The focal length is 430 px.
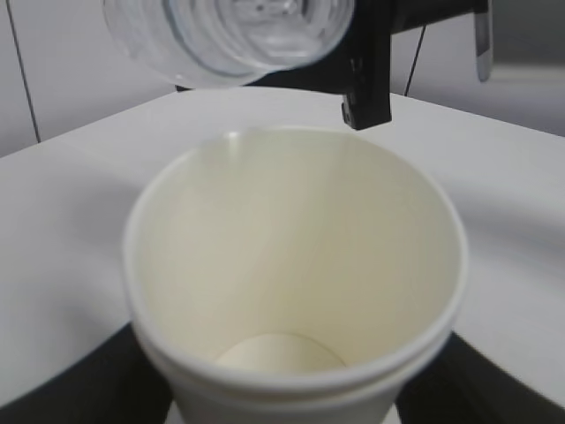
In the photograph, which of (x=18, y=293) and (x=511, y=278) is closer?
(x=18, y=293)

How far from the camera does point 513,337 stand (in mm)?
256

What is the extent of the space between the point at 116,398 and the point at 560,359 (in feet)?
0.85

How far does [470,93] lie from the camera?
26.15 inches

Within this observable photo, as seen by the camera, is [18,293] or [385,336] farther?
[18,293]

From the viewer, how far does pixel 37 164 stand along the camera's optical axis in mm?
371

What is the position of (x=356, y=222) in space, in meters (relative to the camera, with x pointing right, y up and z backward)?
(0.021, -0.007, -0.122)

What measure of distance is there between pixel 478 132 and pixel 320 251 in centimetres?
49.0

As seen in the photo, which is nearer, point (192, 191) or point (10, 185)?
point (192, 191)

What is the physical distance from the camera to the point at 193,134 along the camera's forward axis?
1.502 feet

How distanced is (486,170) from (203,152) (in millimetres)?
418

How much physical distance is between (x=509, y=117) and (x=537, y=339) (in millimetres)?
480

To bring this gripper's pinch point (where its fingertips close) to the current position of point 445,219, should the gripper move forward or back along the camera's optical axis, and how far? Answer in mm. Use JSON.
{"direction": "back", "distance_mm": 26}

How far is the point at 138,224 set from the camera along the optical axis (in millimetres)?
89

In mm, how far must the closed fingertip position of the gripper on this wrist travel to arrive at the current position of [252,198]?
33

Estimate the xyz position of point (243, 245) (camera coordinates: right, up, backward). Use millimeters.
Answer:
(-12, -14, -130)

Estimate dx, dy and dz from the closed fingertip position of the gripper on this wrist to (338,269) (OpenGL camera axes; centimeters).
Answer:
(1.5, 1.0, -1.3)

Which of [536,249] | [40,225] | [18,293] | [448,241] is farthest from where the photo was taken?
[536,249]

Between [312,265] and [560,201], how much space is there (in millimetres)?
367

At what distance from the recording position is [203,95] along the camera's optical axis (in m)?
0.56

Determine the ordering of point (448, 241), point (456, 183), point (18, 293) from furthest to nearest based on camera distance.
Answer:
point (456, 183) > point (18, 293) > point (448, 241)

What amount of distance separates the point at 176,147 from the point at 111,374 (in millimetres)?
367

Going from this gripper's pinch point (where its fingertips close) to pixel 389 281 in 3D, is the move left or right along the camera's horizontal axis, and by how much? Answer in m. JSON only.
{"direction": "right", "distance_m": 0.026}

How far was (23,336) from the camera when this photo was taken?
222 mm

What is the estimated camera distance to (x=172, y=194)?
10.2 centimetres

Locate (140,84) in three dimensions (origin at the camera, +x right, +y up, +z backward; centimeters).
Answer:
(-16.8, 13.4, -51.6)

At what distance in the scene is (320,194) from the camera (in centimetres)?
12.4
